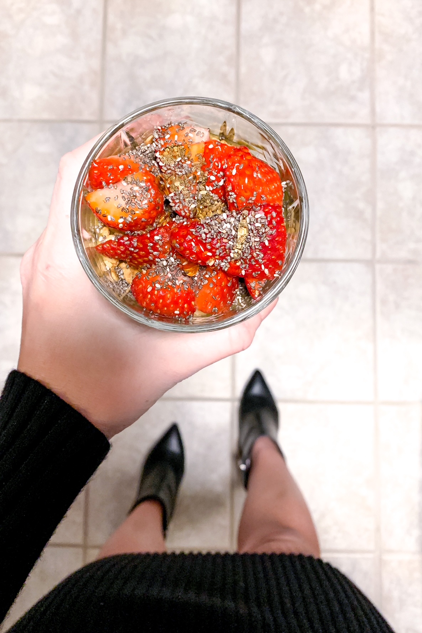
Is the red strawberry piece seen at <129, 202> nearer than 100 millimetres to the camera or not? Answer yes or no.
No
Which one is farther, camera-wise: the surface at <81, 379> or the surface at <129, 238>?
The surface at <81, 379>
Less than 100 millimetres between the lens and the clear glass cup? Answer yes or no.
No
